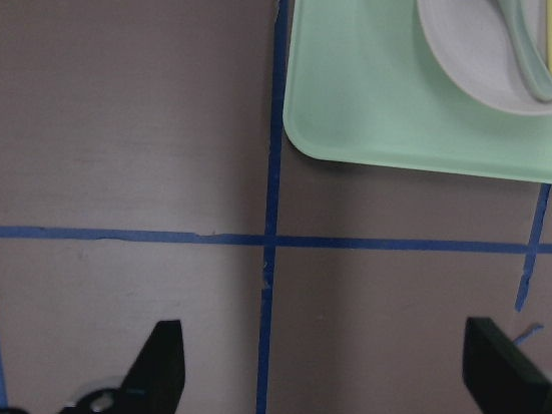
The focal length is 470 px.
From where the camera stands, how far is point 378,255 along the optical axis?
16.26 inches

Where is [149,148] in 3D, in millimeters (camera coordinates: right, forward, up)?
(-100, 377, 46)

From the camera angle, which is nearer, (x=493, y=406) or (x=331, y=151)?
(x=493, y=406)

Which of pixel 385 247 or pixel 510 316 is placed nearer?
pixel 385 247

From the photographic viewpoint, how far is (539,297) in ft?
1.425

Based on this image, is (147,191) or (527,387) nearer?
(527,387)

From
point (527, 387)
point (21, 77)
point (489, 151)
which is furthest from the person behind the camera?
point (489, 151)

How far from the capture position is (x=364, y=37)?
1.173 feet

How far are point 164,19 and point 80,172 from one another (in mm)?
137

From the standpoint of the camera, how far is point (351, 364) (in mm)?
444

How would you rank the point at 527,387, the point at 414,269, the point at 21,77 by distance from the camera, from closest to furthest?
1. the point at 527,387
2. the point at 21,77
3. the point at 414,269

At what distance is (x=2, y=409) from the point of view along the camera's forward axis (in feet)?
0.316

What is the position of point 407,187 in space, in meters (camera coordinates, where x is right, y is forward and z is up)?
(0.112, 0.397, 0.016)

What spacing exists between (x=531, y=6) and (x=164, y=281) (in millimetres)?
369

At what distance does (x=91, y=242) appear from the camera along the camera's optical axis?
15.56 inches

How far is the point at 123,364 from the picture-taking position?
0.429 metres

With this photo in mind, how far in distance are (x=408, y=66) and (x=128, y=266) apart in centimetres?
28.2

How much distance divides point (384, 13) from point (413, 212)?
0.163m

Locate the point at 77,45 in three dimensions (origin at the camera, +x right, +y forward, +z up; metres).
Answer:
(-0.147, 0.353, 0.120)

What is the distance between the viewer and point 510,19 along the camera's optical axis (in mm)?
351

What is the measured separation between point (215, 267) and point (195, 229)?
3.8 centimetres

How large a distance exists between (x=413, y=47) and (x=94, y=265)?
12.37 inches

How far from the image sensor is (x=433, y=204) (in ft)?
1.320
